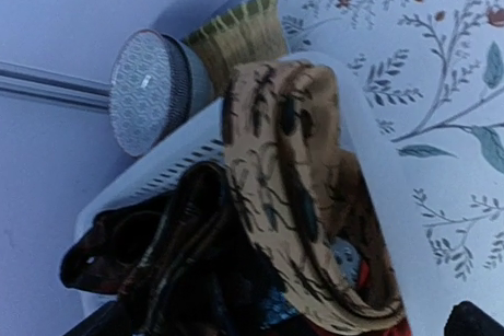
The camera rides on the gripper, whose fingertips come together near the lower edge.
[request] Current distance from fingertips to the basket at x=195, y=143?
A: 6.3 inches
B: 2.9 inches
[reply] A
